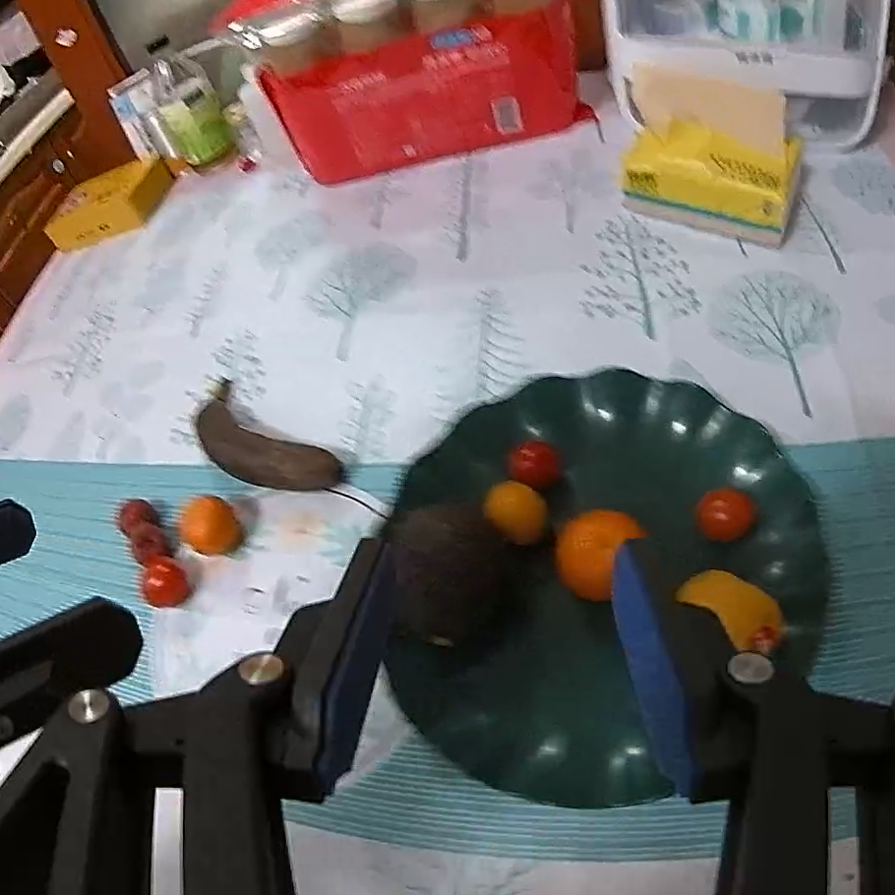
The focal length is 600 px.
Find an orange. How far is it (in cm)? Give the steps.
Position in the image: (590, 538)
Edges: (570, 588), (615, 511)
Span in pixels = √((615 − 570)² + (588 − 511)²) = 89 px
Actual span ≈ 4.3 cm
Depth = focal length × actual span / span in pixels = 600 × 4.3 / 89 = 29.0 cm
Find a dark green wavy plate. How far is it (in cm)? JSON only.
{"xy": [530, 702], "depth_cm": 27.0}
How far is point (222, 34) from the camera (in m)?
0.422
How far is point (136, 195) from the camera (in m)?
0.612
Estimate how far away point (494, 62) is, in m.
0.468
